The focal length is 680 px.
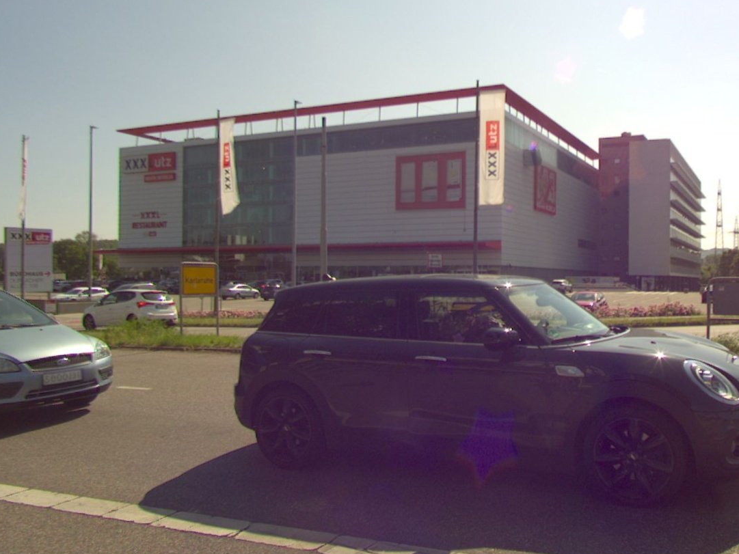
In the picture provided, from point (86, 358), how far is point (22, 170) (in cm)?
4440

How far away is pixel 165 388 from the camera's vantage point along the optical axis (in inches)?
395

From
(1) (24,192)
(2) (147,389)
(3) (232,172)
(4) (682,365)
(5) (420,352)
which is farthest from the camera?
(1) (24,192)

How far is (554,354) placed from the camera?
14.2ft

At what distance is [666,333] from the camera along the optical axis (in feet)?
17.2

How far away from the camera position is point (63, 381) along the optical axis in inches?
304

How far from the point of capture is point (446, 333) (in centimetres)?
496

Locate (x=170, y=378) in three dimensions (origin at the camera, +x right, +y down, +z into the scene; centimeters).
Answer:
(-298, 152, 1111)

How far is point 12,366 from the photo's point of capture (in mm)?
7451

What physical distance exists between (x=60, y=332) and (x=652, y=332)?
6.54 m

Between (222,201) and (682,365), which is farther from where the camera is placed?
(222,201)

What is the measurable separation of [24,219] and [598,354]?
162ft

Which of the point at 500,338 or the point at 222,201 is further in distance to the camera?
the point at 222,201

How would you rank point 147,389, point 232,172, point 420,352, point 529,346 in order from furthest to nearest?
point 232,172, point 147,389, point 420,352, point 529,346

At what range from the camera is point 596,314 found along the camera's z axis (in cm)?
560

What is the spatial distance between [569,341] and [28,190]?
4836 cm

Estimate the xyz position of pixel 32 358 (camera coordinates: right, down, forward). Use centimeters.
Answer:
(-337, 81, 759)

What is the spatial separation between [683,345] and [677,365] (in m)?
0.44

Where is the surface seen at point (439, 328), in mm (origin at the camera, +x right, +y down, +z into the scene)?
(540, 374, 5084)

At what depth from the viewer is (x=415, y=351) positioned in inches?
188

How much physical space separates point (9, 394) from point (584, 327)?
555 cm

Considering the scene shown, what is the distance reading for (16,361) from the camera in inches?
293
